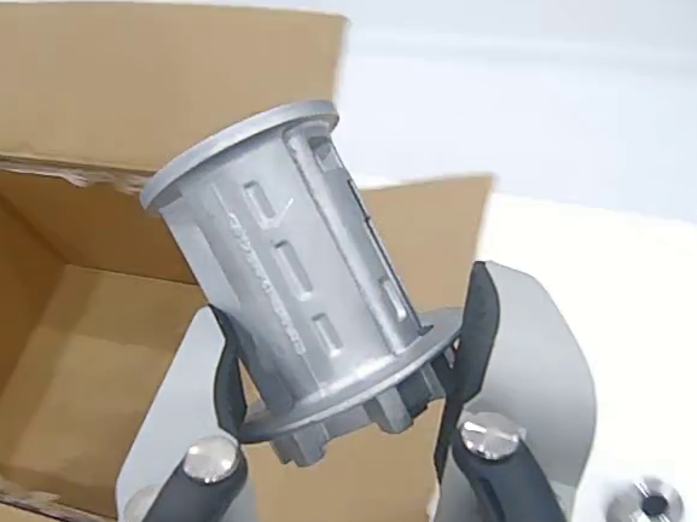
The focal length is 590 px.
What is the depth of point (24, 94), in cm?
43.6
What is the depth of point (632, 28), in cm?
151.4
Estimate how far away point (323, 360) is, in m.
0.119
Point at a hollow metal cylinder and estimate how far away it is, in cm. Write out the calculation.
Pixel: (265, 212)
Edge pixels: (244, 121), (370, 422)
Size in the image = sqrt((370 - 244)**2 + (422 - 121)**2) = 326 px
True size ~ 6.6 cm
Depth = focal length * true size / size in the image = 590 * 6.6 / 326 = 11.9 cm
